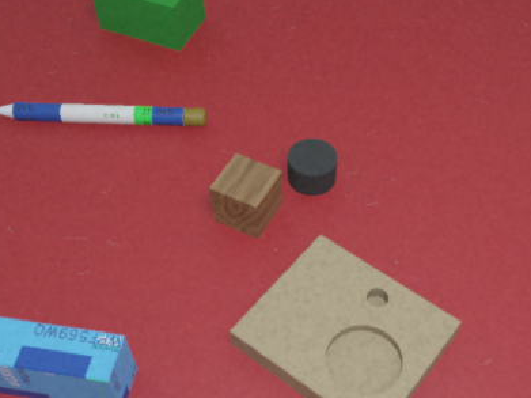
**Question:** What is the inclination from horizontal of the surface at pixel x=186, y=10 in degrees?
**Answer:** 90°

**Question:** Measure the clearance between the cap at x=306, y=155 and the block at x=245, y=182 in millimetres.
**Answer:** 12 mm

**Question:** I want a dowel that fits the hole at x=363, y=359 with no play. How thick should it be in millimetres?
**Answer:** 35 mm

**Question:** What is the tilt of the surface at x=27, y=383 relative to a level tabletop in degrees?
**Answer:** 90°

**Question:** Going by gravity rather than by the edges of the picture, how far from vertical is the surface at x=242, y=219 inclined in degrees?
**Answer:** 0°

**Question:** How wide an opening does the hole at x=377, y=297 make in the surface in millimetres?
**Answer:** 11 mm

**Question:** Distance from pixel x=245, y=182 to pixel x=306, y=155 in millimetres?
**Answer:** 43 mm

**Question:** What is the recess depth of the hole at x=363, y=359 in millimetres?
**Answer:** 6 mm

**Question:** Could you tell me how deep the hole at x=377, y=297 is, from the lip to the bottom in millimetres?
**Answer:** 8 mm

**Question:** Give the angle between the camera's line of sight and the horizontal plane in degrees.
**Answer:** 51°

